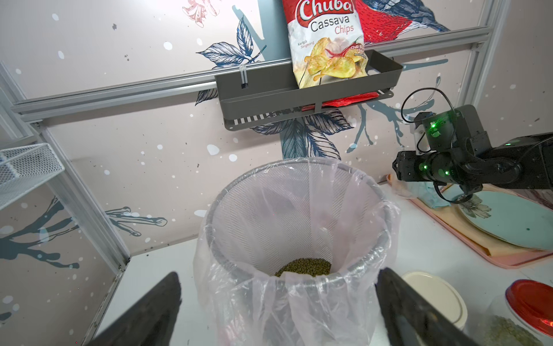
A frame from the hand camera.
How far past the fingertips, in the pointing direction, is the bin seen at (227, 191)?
around 197 millimetres
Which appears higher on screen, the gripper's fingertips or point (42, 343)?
the gripper's fingertips
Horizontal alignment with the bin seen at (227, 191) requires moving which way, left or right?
left
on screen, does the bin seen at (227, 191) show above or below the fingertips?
above
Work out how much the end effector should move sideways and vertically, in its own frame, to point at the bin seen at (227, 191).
left by 76 millimetres, down by 80 millimetres
